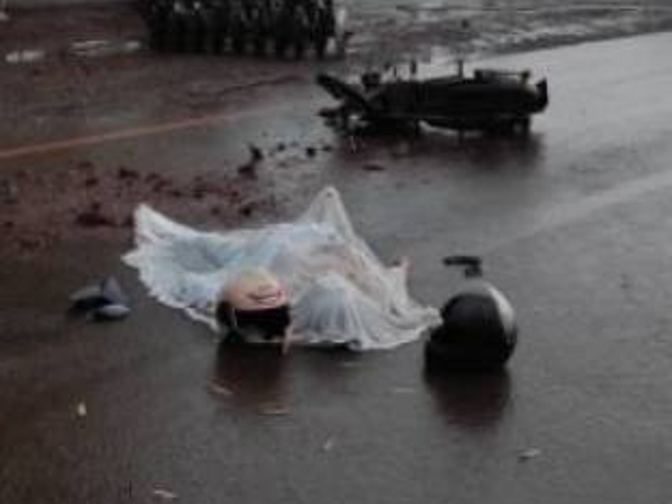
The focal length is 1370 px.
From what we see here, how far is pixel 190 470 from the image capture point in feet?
13.9

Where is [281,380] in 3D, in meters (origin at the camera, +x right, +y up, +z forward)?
(-0.20, -0.47, 5.11)

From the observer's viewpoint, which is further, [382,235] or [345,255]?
[382,235]

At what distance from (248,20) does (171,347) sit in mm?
11624

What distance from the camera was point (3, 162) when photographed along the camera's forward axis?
30.6 ft

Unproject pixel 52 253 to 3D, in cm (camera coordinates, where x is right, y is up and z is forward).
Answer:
(-142, 0, 689)

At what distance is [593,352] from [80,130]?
6.25 metres

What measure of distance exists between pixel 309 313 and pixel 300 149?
460 cm

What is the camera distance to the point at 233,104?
1236 centimetres

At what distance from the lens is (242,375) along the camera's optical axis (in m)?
5.13

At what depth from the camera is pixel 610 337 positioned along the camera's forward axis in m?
5.71

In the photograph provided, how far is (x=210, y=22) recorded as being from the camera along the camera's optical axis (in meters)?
16.7

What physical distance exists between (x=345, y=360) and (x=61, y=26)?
52.1 feet

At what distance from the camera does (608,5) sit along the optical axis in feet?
91.0

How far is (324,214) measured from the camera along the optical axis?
6.70 m

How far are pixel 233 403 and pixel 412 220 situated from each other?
3166 millimetres

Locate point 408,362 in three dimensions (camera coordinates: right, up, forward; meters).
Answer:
(0.28, -0.43, 5.36)

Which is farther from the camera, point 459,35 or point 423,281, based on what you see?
point 459,35

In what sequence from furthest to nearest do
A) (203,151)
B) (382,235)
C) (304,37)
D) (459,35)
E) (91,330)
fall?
1. (459,35)
2. (304,37)
3. (203,151)
4. (382,235)
5. (91,330)

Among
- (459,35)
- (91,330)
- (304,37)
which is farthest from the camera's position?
(459,35)

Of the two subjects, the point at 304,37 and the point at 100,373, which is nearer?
the point at 100,373

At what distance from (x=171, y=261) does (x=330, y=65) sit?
974 cm

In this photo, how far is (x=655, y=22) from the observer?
76.1 feet
